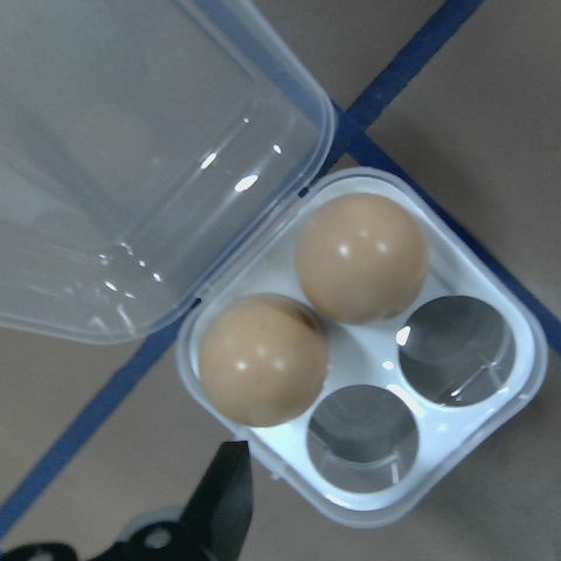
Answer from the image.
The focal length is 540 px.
<question>which one is more distant the egg tray or the brown egg at (x=263, y=351)
Format: JSON</question>
<answer>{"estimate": "egg tray"}</answer>
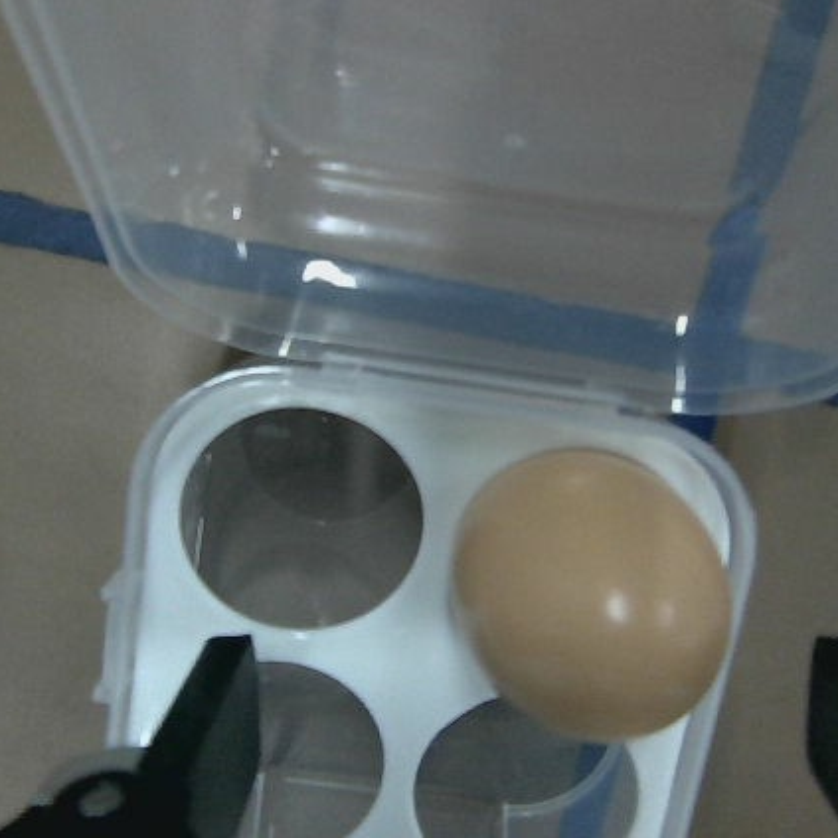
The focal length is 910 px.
<question>which one is more distant the egg tray or the brown egg
Format: JSON</question>
<answer>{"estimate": "egg tray"}</answer>
